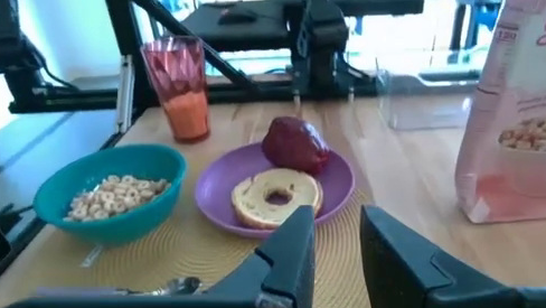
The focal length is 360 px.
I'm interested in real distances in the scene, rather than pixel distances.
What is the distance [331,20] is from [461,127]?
29.7 cm

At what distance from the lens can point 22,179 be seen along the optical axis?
7.609ft

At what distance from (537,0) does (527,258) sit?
24.6cm

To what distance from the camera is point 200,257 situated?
0.39 m

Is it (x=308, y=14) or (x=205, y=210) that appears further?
(x=308, y=14)

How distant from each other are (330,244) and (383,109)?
1.102 feet

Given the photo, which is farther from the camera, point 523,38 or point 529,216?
point 529,216

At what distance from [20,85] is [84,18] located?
2.94 m

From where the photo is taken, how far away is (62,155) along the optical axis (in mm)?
2570

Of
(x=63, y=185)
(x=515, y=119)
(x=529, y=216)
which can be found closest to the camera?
(x=515, y=119)

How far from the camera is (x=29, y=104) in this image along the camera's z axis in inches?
30.61

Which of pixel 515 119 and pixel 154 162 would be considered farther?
pixel 154 162

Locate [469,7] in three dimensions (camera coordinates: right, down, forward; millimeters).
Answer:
(1378, -1029, 2445)

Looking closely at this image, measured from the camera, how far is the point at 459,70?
2.042 feet

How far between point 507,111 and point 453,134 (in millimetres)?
261

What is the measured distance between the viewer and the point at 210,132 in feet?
2.13

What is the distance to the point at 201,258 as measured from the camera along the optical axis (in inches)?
15.33

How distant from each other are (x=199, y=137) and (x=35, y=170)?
224.7cm

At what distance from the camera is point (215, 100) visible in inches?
29.76

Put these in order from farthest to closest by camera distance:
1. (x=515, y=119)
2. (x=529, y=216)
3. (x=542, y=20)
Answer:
(x=529, y=216) → (x=515, y=119) → (x=542, y=20)

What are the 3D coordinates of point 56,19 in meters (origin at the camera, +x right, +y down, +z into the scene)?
(-1.844, -1.149, 3.282)

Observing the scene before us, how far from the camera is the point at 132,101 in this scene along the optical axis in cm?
74.2

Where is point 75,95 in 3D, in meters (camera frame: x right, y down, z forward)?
(-0.407, -0.120, 0.790)
